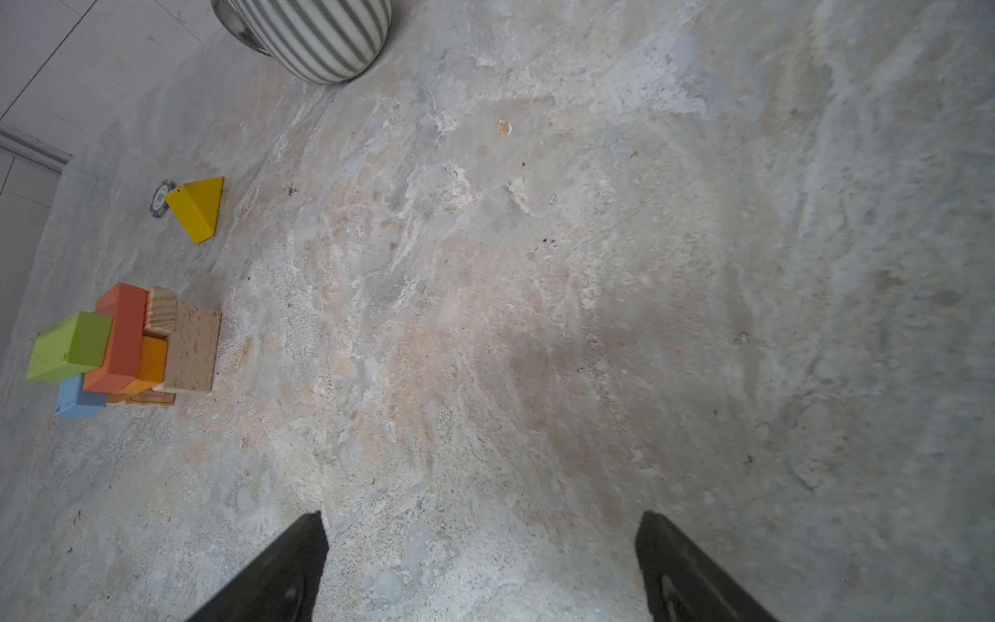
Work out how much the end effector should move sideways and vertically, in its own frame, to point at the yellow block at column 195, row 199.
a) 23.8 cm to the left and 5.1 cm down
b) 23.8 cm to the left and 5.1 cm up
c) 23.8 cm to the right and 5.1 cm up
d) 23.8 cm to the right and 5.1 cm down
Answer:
b
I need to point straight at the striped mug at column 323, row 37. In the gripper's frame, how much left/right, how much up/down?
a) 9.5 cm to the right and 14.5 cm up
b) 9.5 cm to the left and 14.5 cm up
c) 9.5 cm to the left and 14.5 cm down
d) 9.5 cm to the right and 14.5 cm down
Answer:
b
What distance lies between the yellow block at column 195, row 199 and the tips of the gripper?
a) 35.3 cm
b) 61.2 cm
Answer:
a
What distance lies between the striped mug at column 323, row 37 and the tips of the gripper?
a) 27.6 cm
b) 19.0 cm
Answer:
a
